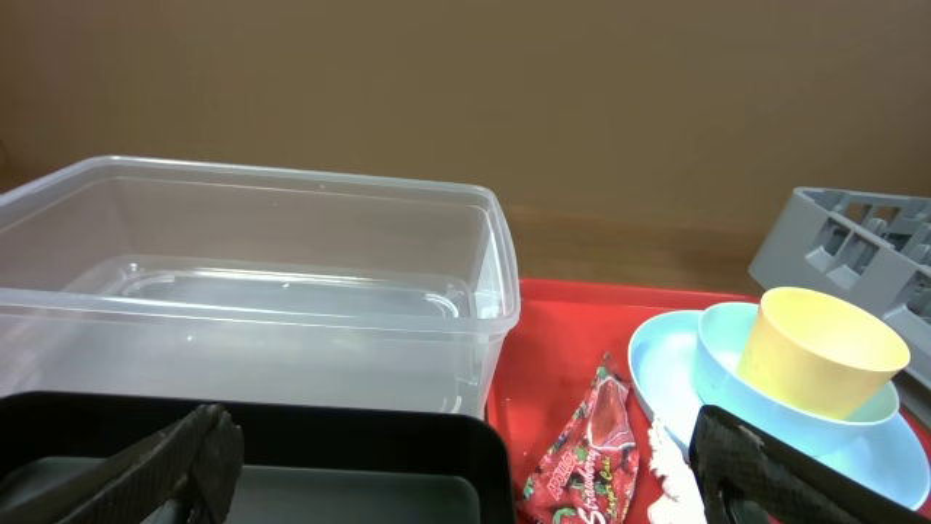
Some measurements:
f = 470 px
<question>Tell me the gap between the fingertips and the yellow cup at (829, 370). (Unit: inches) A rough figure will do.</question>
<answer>The fingertips are 10 inches from the yellow cup at (829, 370).</answer>
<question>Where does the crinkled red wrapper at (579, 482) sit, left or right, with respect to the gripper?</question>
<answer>Right.</answer>
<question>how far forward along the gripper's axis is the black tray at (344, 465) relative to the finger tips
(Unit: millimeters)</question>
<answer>Roughly 116 millimeters ahead of the tips.</answer>
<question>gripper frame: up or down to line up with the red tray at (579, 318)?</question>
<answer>In the gripper frame, the vertical direction toward the red tray at (579, 318) is down.</answer>
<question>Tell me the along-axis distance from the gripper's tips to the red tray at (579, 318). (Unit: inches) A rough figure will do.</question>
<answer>11 inches in the pointing direction.</answer>
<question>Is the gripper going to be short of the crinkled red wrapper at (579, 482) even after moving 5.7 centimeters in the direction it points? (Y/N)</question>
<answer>Y</answer>
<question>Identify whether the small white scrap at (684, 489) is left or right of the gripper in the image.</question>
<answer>From what I can see, right.</answer>
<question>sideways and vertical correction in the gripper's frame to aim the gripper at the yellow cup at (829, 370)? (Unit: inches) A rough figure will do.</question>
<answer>The alignment correction needed for the yellow cup at (829, 370) in gripper coordinates is 8 inches right and 4 inches down.</answer>
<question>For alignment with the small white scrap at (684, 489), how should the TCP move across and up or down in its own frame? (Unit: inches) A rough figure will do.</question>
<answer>To center the small white scrap at (684, 489) on the tool axis, the gripper moves 5 inches right and 6 inches down.</answer>
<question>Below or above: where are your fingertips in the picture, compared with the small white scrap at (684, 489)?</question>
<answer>The fingertips appear above the small white scrap at (684, 489) in the picture.</answer>
